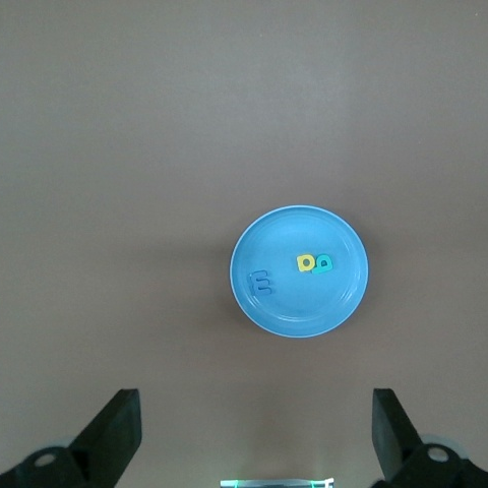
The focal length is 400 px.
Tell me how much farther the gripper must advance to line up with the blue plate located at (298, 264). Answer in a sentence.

The approach depth from the fingertips to the blue plate located at (298, 264) is about 0.417 m.

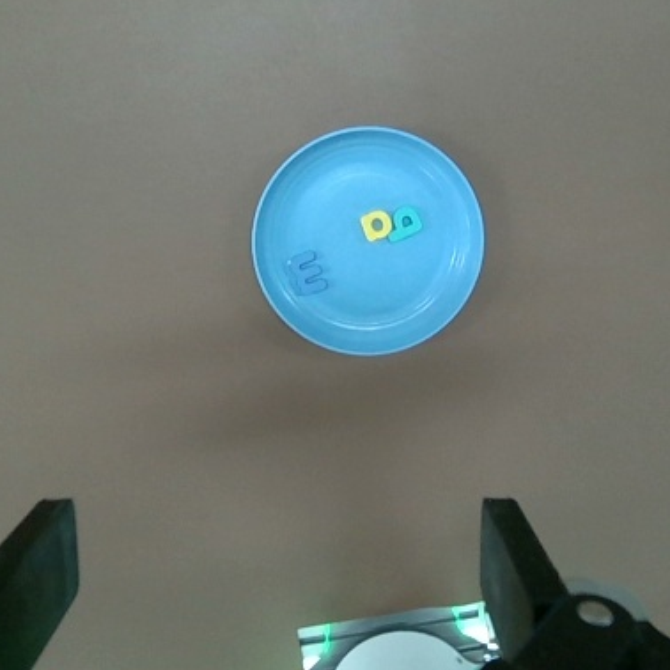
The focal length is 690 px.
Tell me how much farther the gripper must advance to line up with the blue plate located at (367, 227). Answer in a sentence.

The approach depth from the fingertips to the blue plate located at (367, 227) is about 0.441 m.

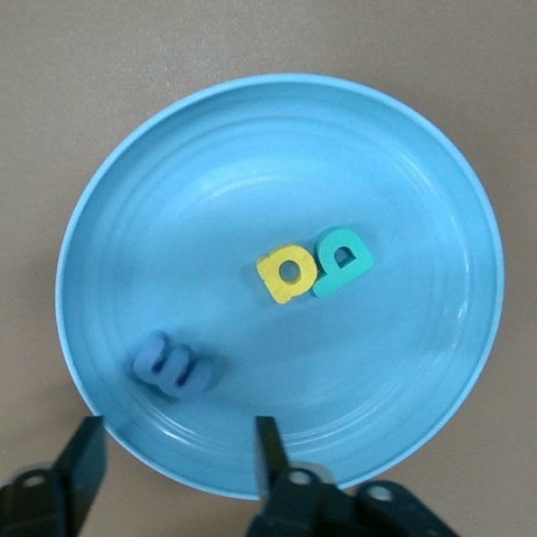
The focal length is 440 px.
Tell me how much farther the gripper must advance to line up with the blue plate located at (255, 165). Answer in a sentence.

The approach depth from the fingertips to the blue plate located at (255, 165) is about 0.040 m.

